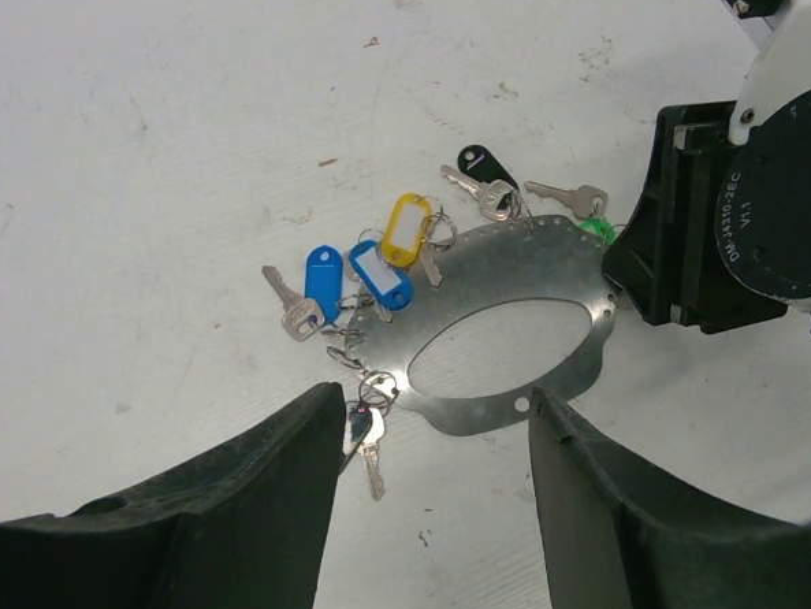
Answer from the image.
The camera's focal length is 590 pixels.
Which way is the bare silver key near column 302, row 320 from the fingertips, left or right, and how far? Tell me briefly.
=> Close to 8.8cm left.
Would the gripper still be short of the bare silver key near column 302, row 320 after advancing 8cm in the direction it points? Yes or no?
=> Yes
